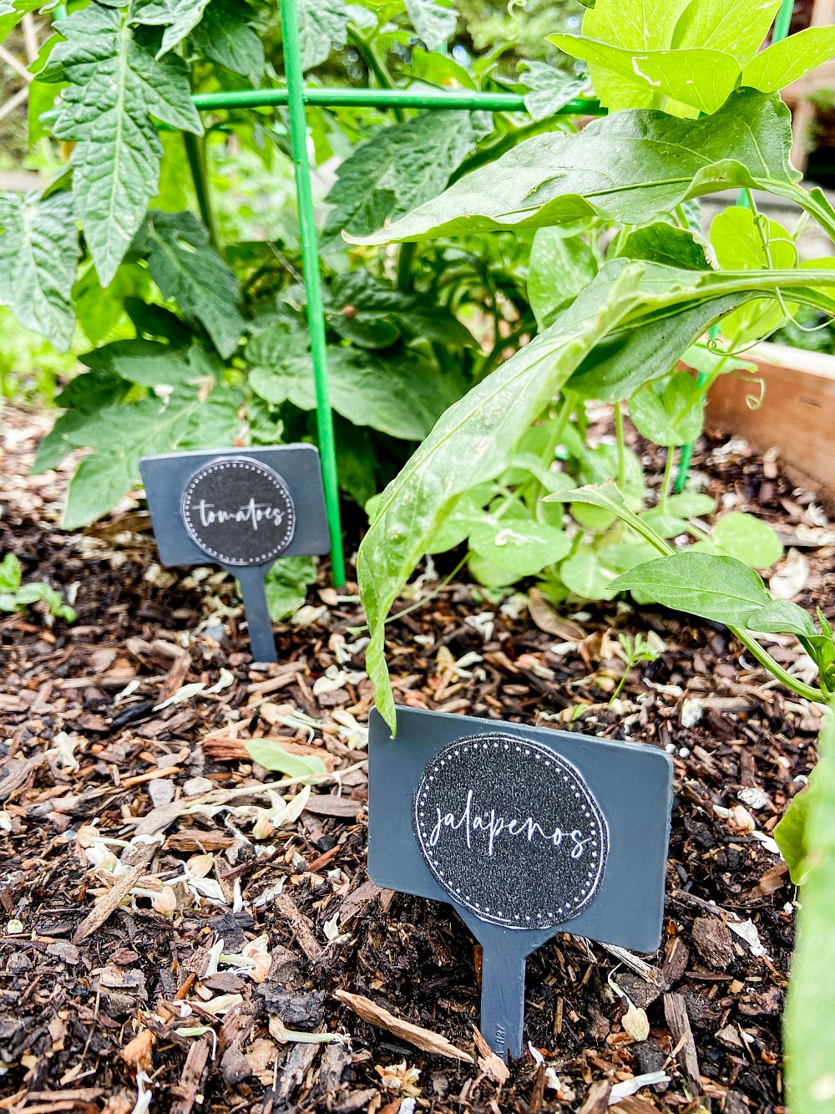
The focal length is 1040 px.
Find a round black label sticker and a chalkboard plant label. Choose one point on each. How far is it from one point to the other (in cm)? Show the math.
Round black label sticker: at (511, 830), depth ≈ 26.2 cm
Chalkboard plant label: at (519, 838), depth ≈ 26.1 cm
Gap across the image ≈ 0.3 cm
Depth gap = 26.2 - 26.1 = 0.1 cm
Total distance = √(gap across the image² + depth gap²) = √(0.3² + 0.1²) = 0.3 cm
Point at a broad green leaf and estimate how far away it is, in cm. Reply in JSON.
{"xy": [471, 455], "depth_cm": 21.6}
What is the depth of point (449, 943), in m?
0.298
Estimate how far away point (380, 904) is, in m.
0.309
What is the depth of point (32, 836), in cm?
33.6
